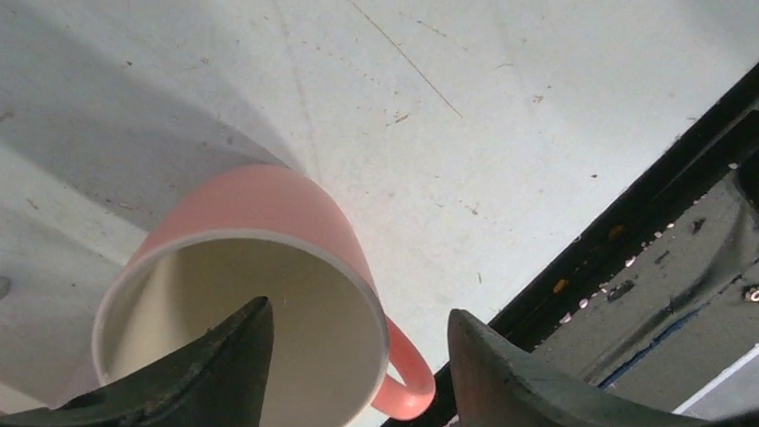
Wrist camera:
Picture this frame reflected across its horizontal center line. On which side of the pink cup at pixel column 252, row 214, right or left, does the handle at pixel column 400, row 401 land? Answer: right
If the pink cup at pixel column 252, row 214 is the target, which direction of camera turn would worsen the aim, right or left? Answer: right
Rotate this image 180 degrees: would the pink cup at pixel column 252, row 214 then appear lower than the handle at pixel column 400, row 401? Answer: yes
